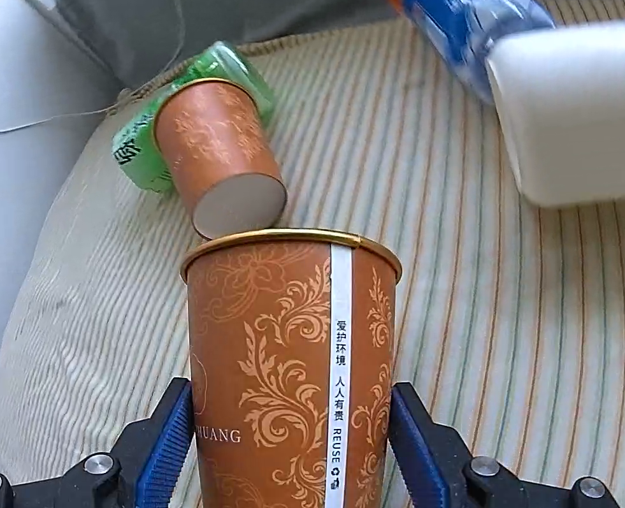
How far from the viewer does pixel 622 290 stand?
0.119 metres

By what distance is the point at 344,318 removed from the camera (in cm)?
9.5

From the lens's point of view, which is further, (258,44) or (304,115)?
(258,44)

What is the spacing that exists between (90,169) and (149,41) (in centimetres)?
18.2

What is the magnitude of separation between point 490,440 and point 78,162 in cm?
53.3

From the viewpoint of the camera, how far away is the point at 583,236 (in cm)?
13.8

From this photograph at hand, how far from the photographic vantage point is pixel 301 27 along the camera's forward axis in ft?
1.160

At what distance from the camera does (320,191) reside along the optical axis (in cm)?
22.0

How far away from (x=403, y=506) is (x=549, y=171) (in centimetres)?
13.2

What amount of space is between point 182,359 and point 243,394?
12.7cm

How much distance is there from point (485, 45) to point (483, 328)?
126 mm

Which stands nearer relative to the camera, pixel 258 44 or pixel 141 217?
pixel 141 217

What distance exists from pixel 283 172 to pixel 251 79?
0.242 feet

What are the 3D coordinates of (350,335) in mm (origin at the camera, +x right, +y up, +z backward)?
(9, -20, -95)

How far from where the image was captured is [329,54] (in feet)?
0.959

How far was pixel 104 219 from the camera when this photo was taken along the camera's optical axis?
0.332 m

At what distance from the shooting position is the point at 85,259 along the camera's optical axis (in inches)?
12.40

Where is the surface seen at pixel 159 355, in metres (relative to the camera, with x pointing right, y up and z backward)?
(-0.089, -0.058, -0.212)

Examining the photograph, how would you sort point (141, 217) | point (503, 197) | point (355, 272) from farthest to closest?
point (141, 217)
point (503, 197)
point (355, 272)

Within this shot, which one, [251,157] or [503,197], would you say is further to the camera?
[251,157]

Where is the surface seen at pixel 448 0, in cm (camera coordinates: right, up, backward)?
(7.1, 13.0, -16.1)

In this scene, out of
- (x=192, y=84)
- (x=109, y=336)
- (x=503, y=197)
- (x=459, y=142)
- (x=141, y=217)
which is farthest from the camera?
(x=141, y=217)

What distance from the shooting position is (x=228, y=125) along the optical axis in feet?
0.661
